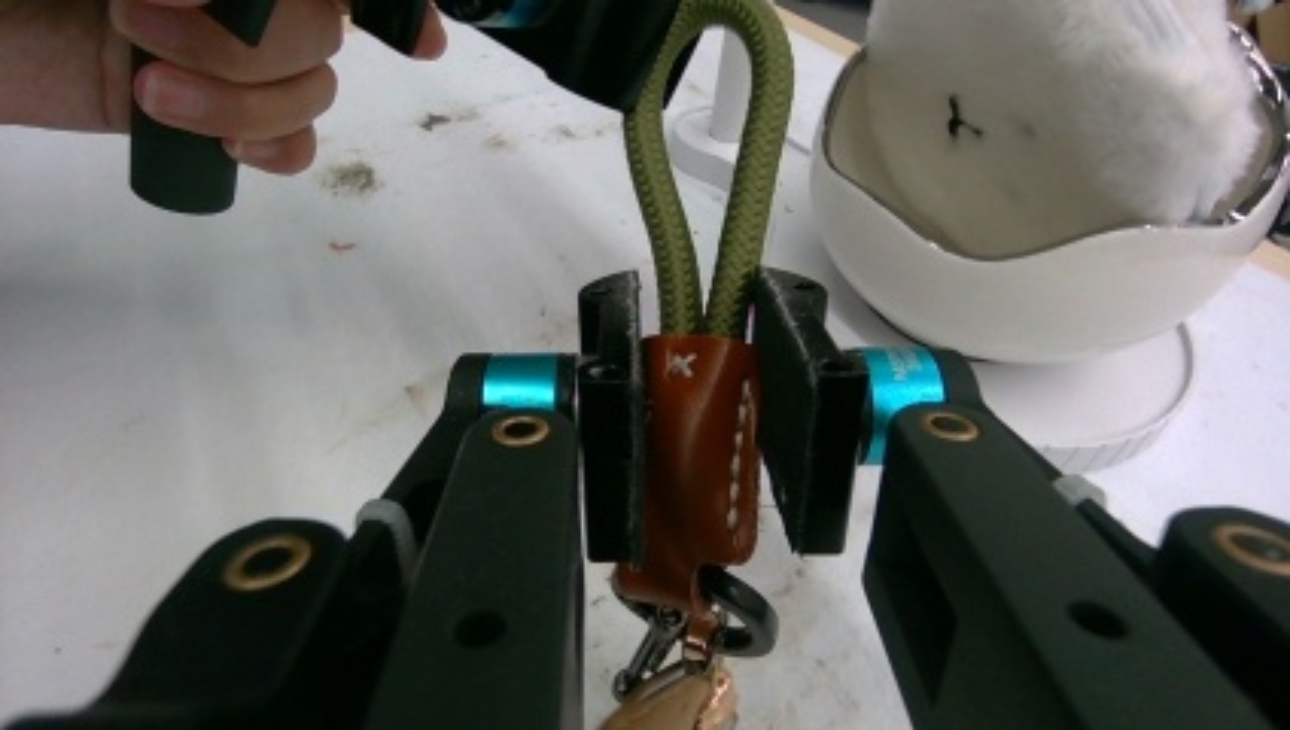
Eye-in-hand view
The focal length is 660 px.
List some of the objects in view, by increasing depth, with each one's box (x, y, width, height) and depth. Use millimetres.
white ceramic bowl: [812, 46, 478, 316]; 177 mm
white plush toy: [867, 0, 393, 259]; 205 mm
white round base: [974, 325, 219, 149]; 223 mm

